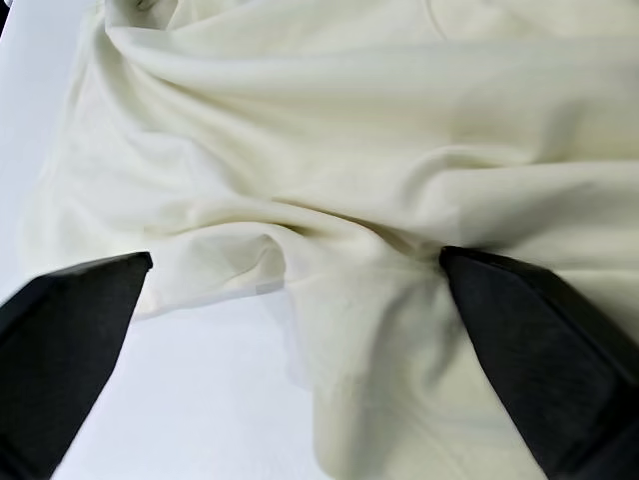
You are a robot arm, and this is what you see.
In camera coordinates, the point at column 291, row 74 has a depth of 100 mm.
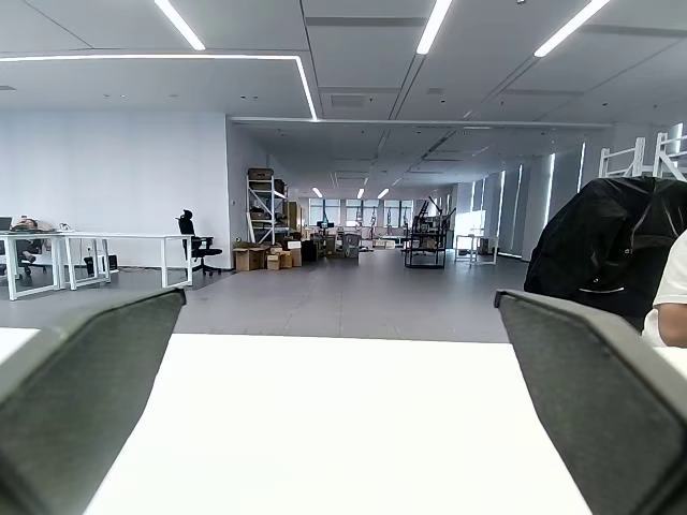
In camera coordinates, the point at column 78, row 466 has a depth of 54 mm.
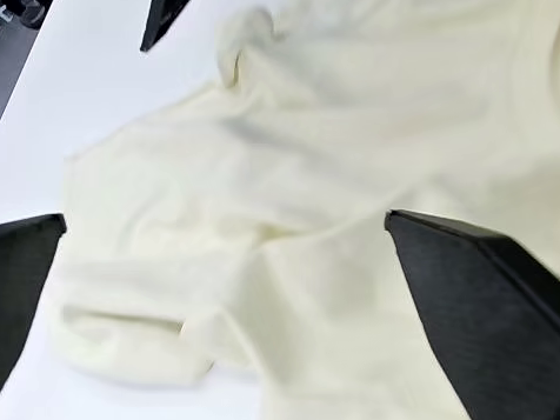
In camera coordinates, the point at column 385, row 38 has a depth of 259 mm.
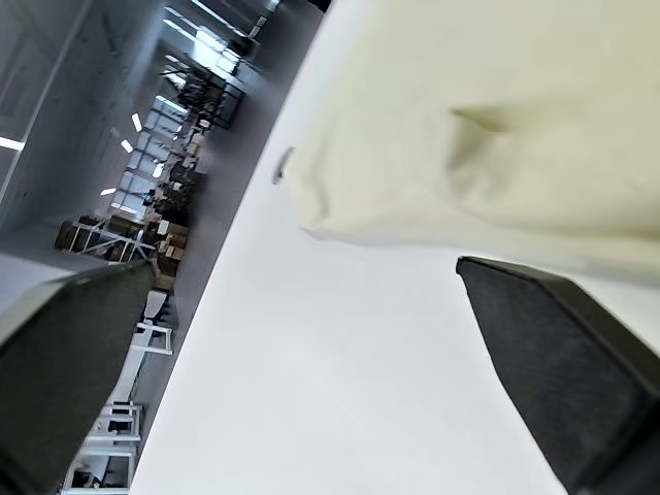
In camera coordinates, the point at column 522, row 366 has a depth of 69 mm.
